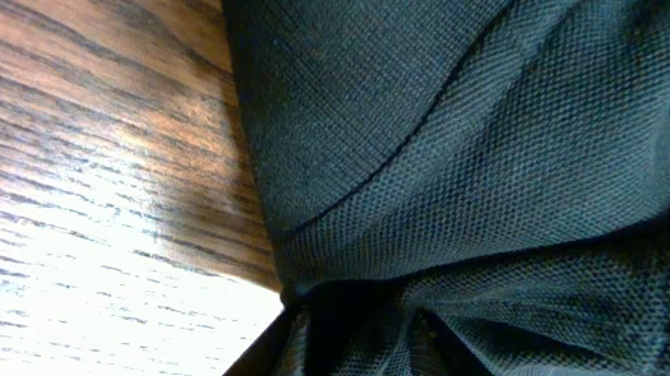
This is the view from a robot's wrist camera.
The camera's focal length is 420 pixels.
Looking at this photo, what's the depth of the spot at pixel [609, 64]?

Maybe 0.074 m.

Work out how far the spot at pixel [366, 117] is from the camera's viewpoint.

0.075 m, roughly.

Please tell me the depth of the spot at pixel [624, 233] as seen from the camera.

About 0.084 m from the camera.

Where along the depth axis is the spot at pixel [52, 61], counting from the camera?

Approximately 0.075 m.

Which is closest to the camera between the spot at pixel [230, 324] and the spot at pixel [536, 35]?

The spot at pixel [536, 35] is closer to the camera.

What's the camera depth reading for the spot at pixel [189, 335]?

0.105 m, roughly.

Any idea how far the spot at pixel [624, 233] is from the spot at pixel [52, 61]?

Looks like 0.116 m.

